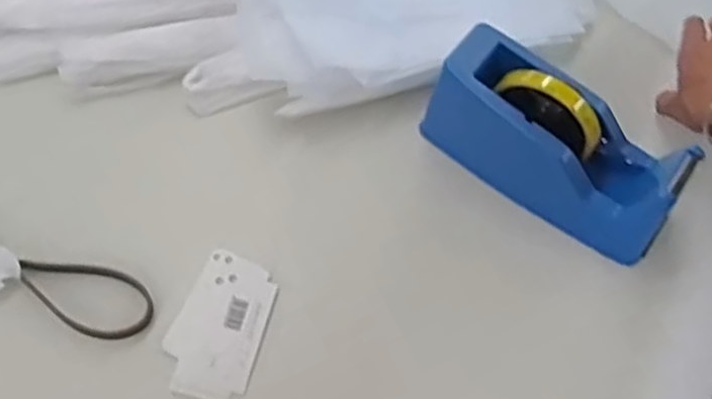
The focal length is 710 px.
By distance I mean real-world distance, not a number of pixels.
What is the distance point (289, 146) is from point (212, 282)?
14.3cm

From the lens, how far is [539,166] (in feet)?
1.73

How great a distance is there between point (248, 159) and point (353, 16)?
0.15 m

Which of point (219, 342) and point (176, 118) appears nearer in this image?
point (219, 342)

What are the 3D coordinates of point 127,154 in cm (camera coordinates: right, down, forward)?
(-19.2, -3.8, 60.0)

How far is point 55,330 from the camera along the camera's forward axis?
1.676 feet

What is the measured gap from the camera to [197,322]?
0.52 m

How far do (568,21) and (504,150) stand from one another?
175 mm

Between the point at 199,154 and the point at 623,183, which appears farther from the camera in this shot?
the point at 199,154

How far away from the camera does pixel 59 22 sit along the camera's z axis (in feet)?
1.99

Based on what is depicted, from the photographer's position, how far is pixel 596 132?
0.50 meters

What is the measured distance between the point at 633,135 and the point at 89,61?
0.47 metres

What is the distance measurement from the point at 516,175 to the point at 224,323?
0.814 ft

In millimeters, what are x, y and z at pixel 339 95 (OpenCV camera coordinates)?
(-13, -83, 569)

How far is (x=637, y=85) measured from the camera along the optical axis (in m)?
0.61

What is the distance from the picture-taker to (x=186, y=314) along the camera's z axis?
52.0 centimetres

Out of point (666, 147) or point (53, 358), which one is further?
point (666, 147)

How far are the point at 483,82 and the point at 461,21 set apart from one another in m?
0.12

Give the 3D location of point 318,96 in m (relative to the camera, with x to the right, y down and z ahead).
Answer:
(-0.030, -0.082, 0.568)

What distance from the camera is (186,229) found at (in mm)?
591

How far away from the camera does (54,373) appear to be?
49.9 centimetres
